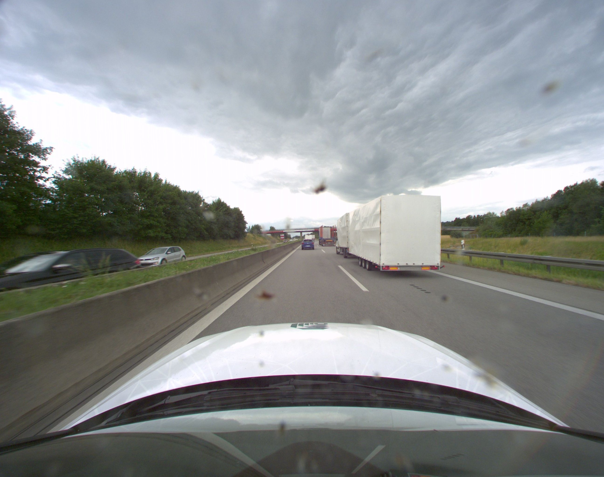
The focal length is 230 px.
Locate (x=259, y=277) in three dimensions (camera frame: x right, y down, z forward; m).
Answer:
(-1.90, 1.60, 9.12)

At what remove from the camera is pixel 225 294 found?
613cm

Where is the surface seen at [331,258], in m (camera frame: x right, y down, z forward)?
(1.88, 1.57, 17.08)

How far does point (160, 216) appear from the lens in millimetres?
32403

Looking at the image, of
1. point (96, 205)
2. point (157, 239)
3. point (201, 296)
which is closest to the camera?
point (201, 296)

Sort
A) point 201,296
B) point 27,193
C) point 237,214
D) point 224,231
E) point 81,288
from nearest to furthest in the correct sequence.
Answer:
point 81,288, point 201,296, point 27,193, point 224,231, point 237,214

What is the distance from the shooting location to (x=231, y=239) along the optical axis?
209 ft

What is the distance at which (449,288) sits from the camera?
660 centimetres

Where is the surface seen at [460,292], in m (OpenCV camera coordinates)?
(4.15, 1.47, 6.07)

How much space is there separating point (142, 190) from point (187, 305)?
1285 inches

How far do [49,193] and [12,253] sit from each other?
5.59 m

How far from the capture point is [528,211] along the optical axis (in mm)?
69331

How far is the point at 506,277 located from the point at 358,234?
19.7 feet

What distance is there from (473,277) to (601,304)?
3312 mm

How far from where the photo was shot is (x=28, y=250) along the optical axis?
1714 cm

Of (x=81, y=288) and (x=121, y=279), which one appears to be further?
(x=121, y=279)

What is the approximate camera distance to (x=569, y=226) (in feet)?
180

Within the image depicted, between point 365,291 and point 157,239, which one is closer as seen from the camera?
point 365,291

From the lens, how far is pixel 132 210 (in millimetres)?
27111

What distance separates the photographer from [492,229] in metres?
78.7

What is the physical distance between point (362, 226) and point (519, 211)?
292ft

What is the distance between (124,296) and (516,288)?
9167 millimetres

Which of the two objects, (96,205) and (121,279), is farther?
(96,205)
